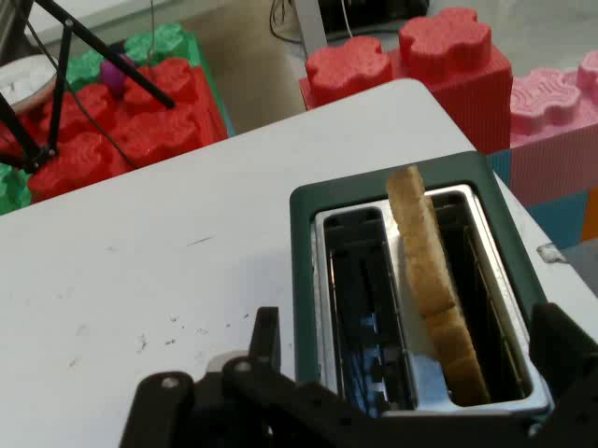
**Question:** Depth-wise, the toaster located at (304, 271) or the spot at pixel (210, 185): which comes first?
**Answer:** the toaster located at (304, 271)

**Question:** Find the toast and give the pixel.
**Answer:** (432, 271)

